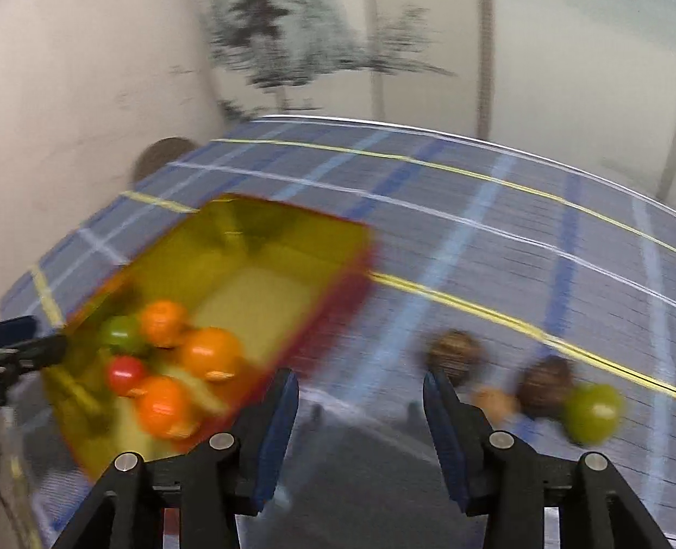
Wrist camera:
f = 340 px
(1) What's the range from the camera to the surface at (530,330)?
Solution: I'd estimate 8.0 inches.
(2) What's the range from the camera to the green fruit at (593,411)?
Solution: I'd estimate 4.9 inches.
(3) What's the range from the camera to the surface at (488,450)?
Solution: I'd estimate 2.6 inches.
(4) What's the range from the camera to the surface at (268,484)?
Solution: I'd estimate 2.7 inches.
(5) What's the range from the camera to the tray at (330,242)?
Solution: I'd estimate 10.5 inches.
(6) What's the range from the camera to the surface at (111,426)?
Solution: I'd estimate 7.2 inches.
